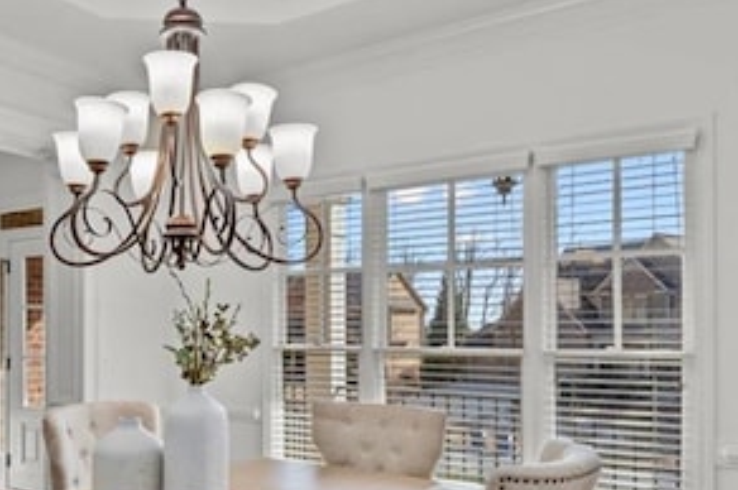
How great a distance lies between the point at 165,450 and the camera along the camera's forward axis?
198cm

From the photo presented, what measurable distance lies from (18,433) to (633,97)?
444 cm

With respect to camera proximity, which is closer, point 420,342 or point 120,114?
point 120,114

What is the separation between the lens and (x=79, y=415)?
278cm

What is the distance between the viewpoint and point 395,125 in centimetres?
404

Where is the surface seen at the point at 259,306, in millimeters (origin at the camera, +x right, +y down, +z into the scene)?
(-624, 348, 4272)

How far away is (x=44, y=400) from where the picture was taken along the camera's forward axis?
5.08 m

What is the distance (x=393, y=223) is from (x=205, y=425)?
2175 millimetres

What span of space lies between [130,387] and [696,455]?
289 cm

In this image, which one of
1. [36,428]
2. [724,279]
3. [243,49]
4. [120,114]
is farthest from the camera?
[36,428]

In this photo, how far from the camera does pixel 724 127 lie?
341 cm

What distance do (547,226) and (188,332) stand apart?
2033 millimetres

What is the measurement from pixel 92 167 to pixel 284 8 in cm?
193

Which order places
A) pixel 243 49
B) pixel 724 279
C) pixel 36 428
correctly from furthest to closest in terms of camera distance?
pixel 36 428 → pixel 243 49 → pixel 724 279

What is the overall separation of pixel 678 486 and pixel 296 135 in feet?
7.13

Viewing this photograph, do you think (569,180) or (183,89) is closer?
(183,89)

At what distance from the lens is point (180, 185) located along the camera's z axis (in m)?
2.24

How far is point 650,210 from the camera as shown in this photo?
11.5 ft

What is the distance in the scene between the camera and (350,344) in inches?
160

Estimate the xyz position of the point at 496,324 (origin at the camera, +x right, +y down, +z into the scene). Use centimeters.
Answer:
(56, 38, 375)

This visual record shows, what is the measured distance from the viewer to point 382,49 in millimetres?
4046

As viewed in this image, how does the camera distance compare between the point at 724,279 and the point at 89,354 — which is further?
the point at 89,354

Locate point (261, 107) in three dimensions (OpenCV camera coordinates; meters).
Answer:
(-0.33, -0.40, 2.30)
